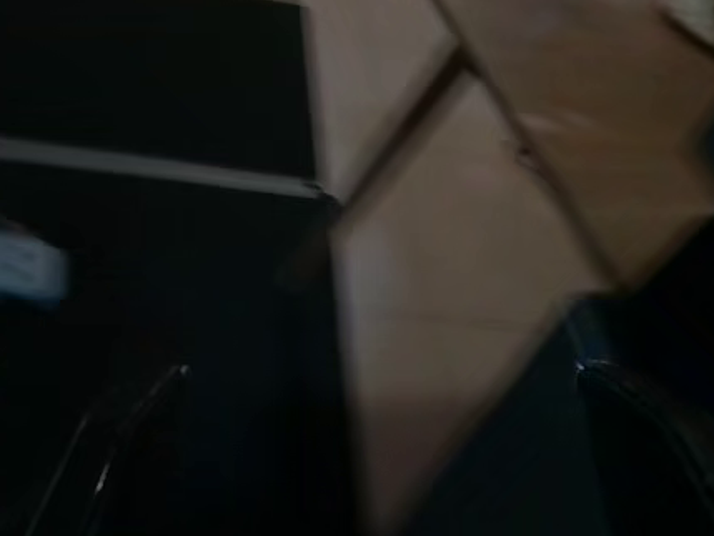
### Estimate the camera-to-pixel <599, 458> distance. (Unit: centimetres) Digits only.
10.1

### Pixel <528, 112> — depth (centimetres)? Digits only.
51.0

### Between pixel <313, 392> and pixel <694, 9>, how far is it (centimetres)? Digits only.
67.5

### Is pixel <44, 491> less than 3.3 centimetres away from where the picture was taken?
no

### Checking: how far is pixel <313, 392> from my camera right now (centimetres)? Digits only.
99.5

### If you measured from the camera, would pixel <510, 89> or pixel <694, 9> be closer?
pixel <510, 89>

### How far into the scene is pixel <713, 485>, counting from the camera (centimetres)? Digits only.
7.9

